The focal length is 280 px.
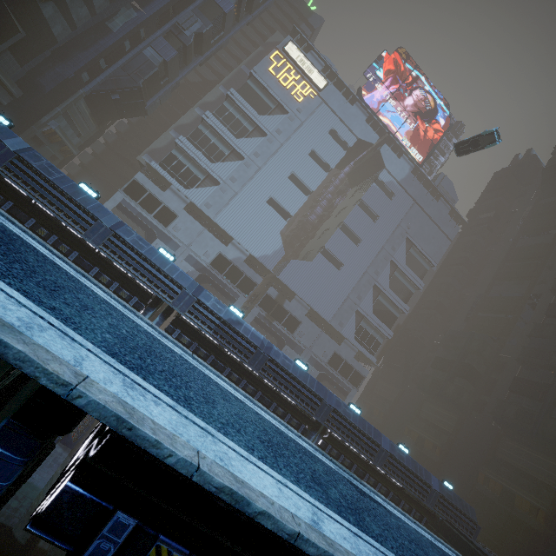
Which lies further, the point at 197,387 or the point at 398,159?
the point at 398,159

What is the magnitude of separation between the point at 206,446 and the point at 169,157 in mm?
46743

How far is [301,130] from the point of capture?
4856cm

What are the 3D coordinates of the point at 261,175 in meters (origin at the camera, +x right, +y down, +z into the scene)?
(-2.79, -16.83, 45.84)

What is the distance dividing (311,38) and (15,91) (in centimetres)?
6796

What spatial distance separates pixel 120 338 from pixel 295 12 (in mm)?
90559

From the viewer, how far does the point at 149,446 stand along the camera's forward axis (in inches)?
93.0

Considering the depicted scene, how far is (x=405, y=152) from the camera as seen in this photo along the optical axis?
54562 millimetres

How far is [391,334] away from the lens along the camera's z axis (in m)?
51.8

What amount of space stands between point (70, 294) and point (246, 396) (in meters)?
4.77

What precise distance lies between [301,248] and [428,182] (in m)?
31.2

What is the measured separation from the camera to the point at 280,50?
4812 centimetres

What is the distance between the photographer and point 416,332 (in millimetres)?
55312

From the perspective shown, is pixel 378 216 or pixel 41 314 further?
pixel 378 216

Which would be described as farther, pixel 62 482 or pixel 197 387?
pixel 197 387

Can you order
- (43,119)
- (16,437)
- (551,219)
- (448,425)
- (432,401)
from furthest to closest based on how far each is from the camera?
(551,219) → (432,401) → (448,425) → (43,119) → (16,437)

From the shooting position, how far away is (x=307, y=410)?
18672 millimetres

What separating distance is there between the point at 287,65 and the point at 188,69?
56.2ft

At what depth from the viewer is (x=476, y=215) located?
65.6 m

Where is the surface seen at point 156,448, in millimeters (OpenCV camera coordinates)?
(-1037, 1461, 2379)

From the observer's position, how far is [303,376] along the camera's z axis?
19.2 metres

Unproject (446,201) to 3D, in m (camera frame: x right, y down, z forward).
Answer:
(34.95, -15.72, 57.50)

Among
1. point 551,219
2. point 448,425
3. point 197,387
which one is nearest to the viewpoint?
point 197,387
